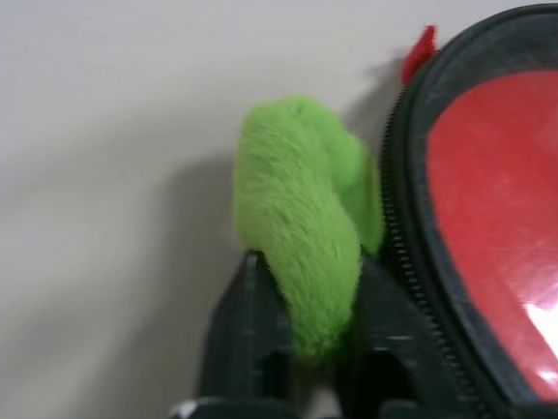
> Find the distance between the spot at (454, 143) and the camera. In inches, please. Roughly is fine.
Around 5 inches
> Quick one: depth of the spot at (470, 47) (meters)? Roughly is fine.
Around 0.12 meters
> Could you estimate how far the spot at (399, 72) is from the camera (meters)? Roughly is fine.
Around 0.15 meters
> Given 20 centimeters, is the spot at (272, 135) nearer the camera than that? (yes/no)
Yes
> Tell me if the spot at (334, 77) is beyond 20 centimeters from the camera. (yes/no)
No
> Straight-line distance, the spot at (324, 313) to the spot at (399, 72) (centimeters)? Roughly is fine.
Around 11 centimeters
